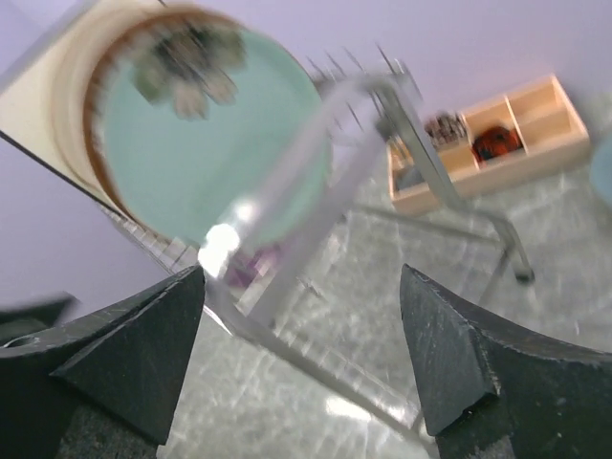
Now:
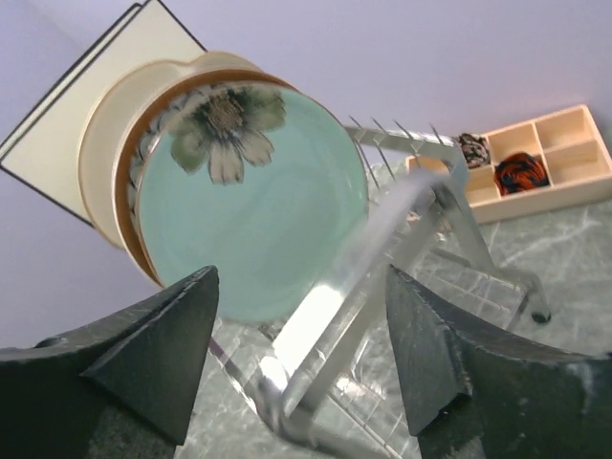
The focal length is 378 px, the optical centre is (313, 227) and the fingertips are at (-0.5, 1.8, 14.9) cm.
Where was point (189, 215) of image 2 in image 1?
[155, 147]
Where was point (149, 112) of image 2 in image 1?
[112, 48]
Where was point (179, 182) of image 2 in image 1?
[143, 112]
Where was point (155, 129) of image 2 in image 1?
[118, 61]
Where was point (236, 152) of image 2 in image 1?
[201, 90]
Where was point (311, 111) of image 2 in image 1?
[273, 55]
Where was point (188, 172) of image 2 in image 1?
[152, 103]
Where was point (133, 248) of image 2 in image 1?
[99, 175]
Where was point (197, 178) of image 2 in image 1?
[161, 110]
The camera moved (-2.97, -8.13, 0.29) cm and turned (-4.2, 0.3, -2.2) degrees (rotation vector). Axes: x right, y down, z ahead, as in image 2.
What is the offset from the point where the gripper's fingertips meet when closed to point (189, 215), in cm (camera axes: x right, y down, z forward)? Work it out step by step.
Same point in image 1: (155, 147)
Lens distortion: small
Without the rotation = (155, 147) rotated by (4.2, -0.3, 2.2) degrees = (153, 111)
Shift in y = 111 - 215 = -104 px
Pixels from centre = 111 - 227 = -116 px
Depth = (focal length × move down - pixels from centre × move ahead) / shift = (378 × (-8.13) - (-116) × 0.29) / (-104) = (-3073.14 - (-33.64)) / (-104) = -3039.5 / (-104) = 29.2 cm
Right of the camera = (x - centre x) × depth / focal length = (189 - 313) × 29.2 / 378 = -9.6 cm
Down from the camera = (y - centre y) × depth / focal length = (215 - 227) × 29.2 / 378 = -0.9 cm
From the fingertips = (right, down, depth) - fingertips = (-9.6, -0.9, 29.2) - (-0.5, 1.8, 14.9) = (-9.1, -2.7, 14.3) cm
Would closing now pinch that exact spot? no
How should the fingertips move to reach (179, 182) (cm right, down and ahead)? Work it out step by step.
Same point in image 1: (143, 112)
Lens distortion: small
Without the rotation = (143, 112) rotated by (4.2, -0.3, 2.2) degrees = (141, 74)
Shift in y = 74 - 182 = -108 px
Pixels from centre = 74 - 227 = -153 px
Depth = (focal length × move down - pixels from centre × move ahead) / shift = (378 × (-8.13) - (-153) × 0.29) / (-108) = (-3073.14 - (-44.37)) / (-108) = -3028.77 / (-108) = 28.0 cm
Right of the camera = (x - centre x) × depth / focal length = (179 - 313) × 28.0 / 378 = -9.9 cm
Down from the camera = (y - centre y) × depth / focal length = (182 - 227) × 28.0 / 378 = -3.3 cm
From the fingertips = (right, down, depth) - fingertips = (-9.9, -3.3, 28.0) - (-0.5, 1.8, 14.9) = (-9.4, -5.1, 13.1) cm
Would closing now pinch that exact spot? no
